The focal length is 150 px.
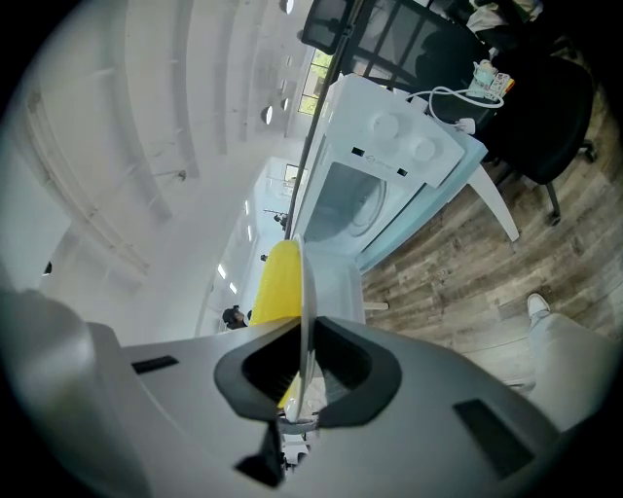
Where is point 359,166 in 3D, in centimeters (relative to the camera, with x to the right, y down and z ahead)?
(8.8, -14.7, 24.4)

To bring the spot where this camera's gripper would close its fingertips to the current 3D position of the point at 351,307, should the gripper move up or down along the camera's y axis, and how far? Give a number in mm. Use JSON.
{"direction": "down", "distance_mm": 125}

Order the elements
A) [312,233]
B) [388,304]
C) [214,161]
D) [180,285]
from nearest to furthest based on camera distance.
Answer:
[312,233] < [388,304] < [180,285] < [214,161]

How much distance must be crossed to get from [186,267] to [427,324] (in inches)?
128.74

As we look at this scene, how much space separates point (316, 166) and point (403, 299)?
126.9 cm

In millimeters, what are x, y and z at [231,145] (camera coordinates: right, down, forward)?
(-2527, -3182, 3751)

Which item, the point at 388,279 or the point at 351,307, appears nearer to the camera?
the point at 351,307

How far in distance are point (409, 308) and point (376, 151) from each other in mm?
1224

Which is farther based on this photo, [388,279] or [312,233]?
[388,279]

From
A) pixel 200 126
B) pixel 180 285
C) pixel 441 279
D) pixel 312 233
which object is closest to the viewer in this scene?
pixel 312 233

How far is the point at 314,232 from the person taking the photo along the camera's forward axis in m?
0.505

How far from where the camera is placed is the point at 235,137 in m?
3.761

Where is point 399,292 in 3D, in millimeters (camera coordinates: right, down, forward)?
(763, 399, 1133)

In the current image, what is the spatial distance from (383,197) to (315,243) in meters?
0.246

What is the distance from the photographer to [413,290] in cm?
100.1

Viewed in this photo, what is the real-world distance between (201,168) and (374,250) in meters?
4.492

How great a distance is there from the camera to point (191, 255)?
2.235m

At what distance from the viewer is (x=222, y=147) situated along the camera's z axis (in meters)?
3.500

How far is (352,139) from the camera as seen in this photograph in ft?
0.623

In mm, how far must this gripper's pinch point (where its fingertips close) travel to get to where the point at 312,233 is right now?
405

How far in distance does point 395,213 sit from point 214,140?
190.73 inches

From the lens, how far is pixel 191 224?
250.8cm

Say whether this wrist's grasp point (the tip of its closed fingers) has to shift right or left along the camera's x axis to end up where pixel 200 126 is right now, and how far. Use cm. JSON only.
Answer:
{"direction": "left", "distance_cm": 259.8}

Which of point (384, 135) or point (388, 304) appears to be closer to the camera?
point (384, 135)

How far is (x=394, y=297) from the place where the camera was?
117.7 cm

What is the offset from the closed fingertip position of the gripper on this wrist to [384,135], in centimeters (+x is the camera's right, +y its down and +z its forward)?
(11.0, -21.0, 6.0)

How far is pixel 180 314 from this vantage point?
1.722 m
